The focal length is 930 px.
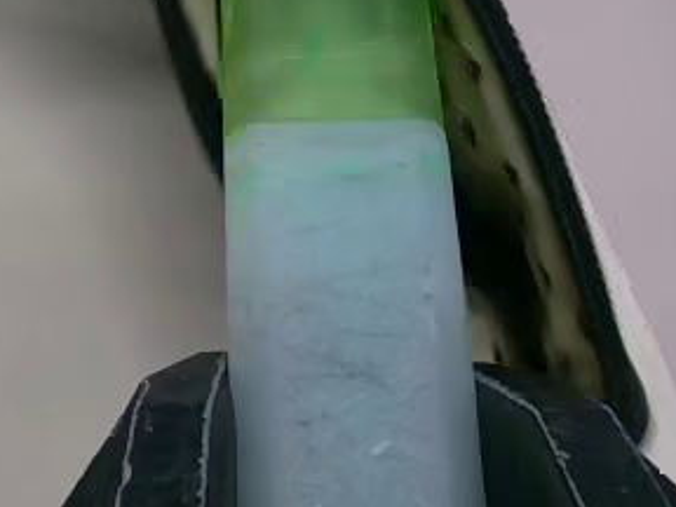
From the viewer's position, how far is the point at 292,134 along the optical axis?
3.89 inches

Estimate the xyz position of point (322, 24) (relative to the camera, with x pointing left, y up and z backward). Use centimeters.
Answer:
(0.2, 2.5, -10.4)

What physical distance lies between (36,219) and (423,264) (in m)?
0.093

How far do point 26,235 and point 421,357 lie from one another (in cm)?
9.5

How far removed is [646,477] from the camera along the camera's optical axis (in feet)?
0.236

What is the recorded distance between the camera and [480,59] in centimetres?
12.0

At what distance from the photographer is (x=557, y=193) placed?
11.2cm

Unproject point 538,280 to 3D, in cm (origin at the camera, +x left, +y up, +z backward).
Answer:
(-2.6, -0.4, -12.2)

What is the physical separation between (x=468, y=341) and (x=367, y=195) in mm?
18

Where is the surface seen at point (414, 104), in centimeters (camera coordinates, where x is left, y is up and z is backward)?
(-0.8, 1.6, -10.1)

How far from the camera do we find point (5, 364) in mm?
147

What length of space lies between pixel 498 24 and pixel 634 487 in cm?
5.5

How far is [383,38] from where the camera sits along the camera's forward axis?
0.341 feet

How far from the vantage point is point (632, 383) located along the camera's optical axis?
11.0 centimetres

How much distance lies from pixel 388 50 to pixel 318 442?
0.146 ft

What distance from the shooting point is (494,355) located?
123mm

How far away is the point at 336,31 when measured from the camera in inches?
4.10
